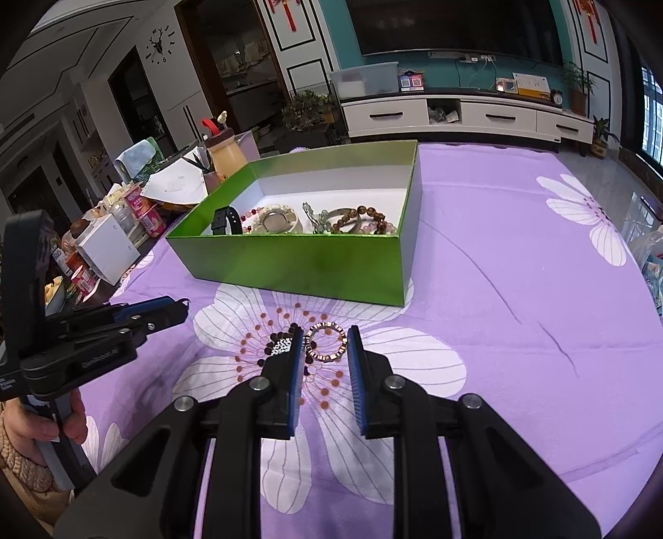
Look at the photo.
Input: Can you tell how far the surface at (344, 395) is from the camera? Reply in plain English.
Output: Along the camera's viewing axis, the surface at (344, 395) is 16.6 centimeters out.
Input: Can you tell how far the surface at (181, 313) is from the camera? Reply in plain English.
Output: Along the camera's viewing axis, the surface at (181, 313) is 18.3 centimeters out.
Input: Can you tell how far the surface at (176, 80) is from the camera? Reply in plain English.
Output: Along the camera's viewing axis, the surface at (176, 80) is 184.7 centimeters out.
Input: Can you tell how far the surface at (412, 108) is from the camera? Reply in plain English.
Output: Along the camera's viewing axis, the surface at (412, 108) is 143.0 centimeters out.
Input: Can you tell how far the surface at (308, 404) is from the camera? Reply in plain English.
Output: Along the camera's viewing axis, the surface at (308, 404) is 16.7 centimeters out.
